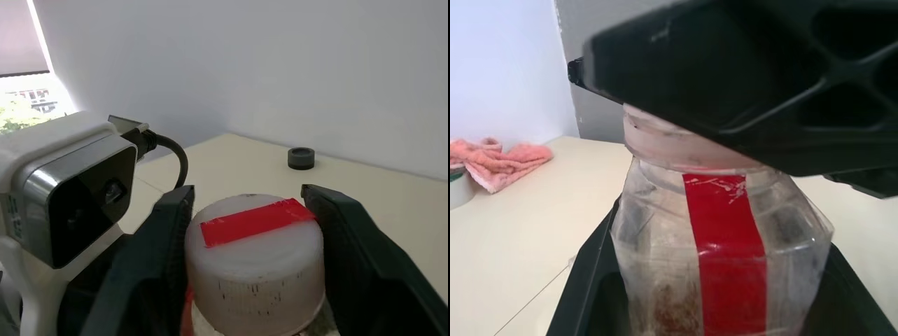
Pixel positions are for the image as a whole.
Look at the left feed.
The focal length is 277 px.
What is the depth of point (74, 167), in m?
0.083
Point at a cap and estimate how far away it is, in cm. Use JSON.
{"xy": [256, 269], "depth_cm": 6.8}
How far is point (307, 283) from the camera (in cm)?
7.1
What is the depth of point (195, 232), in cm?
8.0
